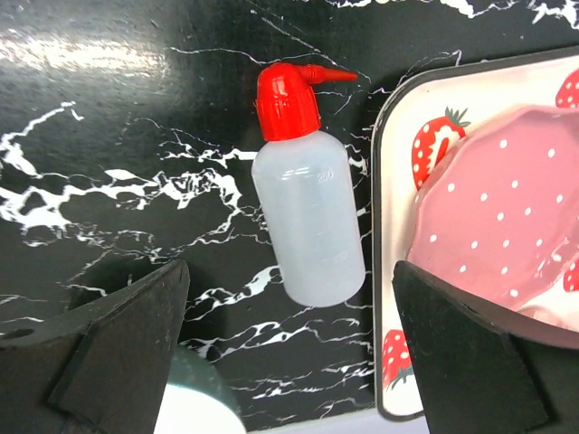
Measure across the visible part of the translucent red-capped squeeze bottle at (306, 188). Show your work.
Real size ≈ 14.7 cm
Edge pixels: (301, 66), (312, 305)
Size in the image = √((312 - 301)² + (305 - 66)²) = 239 px
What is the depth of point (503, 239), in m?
0.312
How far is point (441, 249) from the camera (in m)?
0.297
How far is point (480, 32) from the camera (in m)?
0.243
